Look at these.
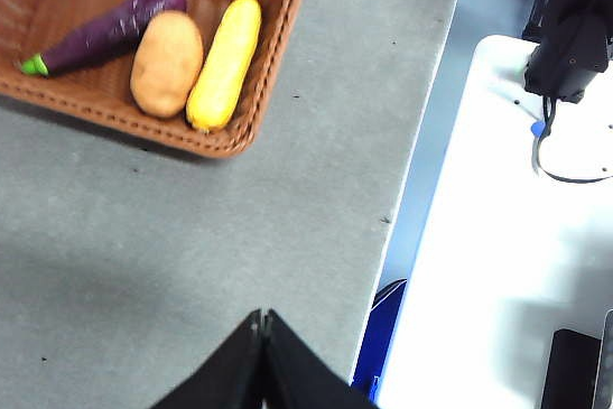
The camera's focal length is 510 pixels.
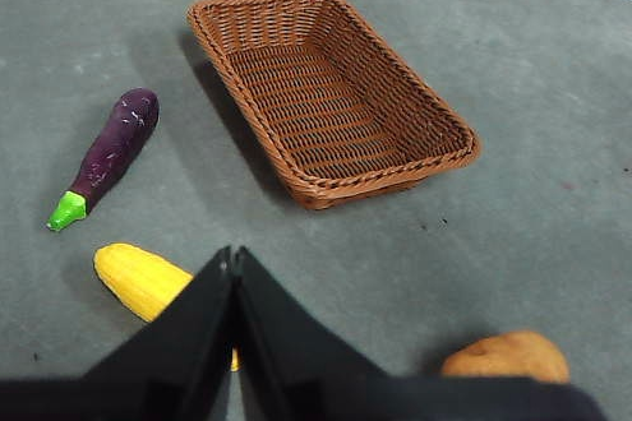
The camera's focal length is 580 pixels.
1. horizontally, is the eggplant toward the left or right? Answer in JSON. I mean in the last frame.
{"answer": "left"}
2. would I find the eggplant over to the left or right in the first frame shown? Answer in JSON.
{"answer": "left"}
